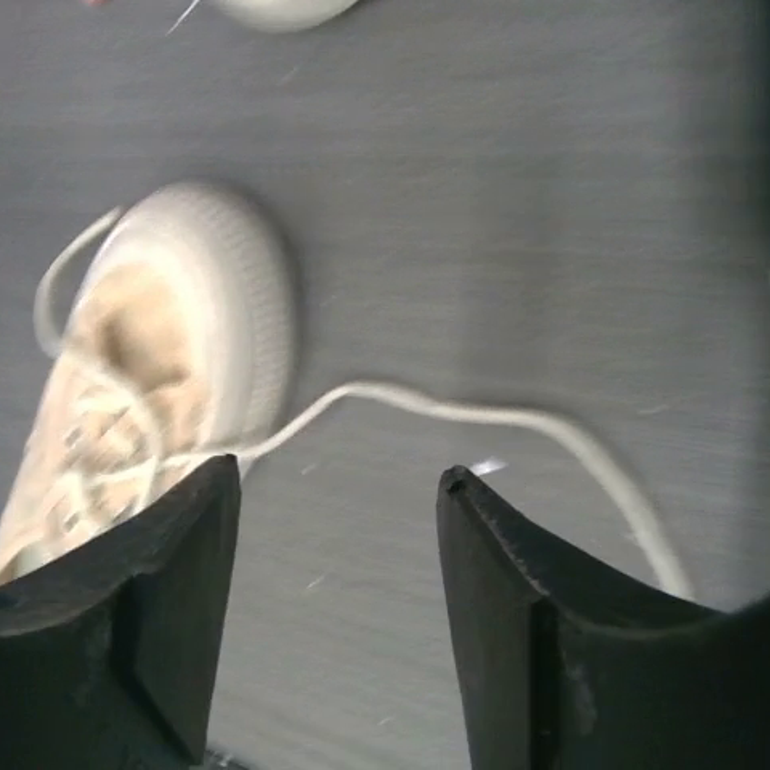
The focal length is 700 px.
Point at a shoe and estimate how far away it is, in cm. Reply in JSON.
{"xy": [175, 348], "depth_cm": 29.0}
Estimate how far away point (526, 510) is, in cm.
28.0
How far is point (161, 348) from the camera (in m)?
0.302
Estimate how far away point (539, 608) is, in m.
0.072
